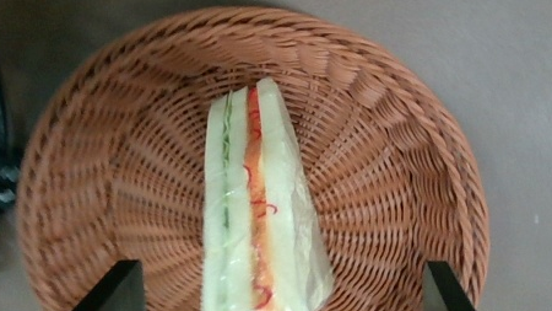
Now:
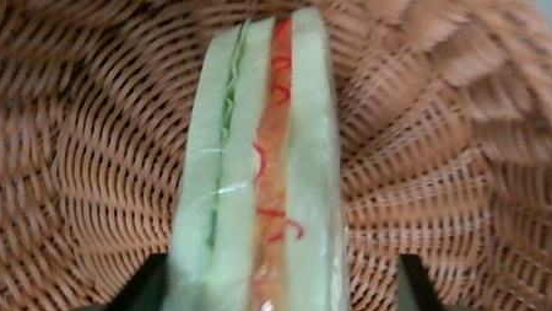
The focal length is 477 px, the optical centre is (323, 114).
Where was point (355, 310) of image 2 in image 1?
[336, 273]
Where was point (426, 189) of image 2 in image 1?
[365, 179]
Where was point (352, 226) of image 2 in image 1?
[322, 212]
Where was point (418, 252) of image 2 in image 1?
[369, 223]
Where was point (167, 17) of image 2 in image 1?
[178, 98]
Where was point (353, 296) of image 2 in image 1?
[333, 263]
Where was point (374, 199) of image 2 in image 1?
[333, 191]
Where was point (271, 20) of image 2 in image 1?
[245, 88]
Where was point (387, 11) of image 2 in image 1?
[316, 70]
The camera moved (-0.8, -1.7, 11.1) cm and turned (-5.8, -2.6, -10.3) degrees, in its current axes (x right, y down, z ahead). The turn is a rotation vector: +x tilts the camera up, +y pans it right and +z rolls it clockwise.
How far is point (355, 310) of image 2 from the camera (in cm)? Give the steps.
In image 1: (336, 273)
Lens distortion: small
Without the rotation = (336, 273) rotated by (5.8, 2.6, 10.3) degrees = (333, 223)
Disparity in y = 223 - 310 = -87 px
Pixels from centre = 223 - 114 = 109 px
Depth = (focal length * move down - pixels from centre * move ahead) / disparity = (477 * (-1.7) - 109 * 11.1) / (-87) = (-810.9 - 1209.9) / (-87) = -2020.8 / (-87) = 23.2 cm
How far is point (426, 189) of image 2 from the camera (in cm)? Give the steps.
In image 1: (365, 179)
Lens distortion: small
Without the rotation = (365, 179) rotated by (5.8, 2.6, 10.3) degrees = (378, 139)
Disparity in y = 139 - 189 = -50 px
Pixels from centre = 139 - 114 = 25 px
Depth = (focal length * move down - pixels from centre * move ahead) / disparity = (477 * (-1.7) - 25 * 11.1) / (-50) = (-810.9 - 277.5) / (-50) = -1088.4 / (-50) = 21.8 cm
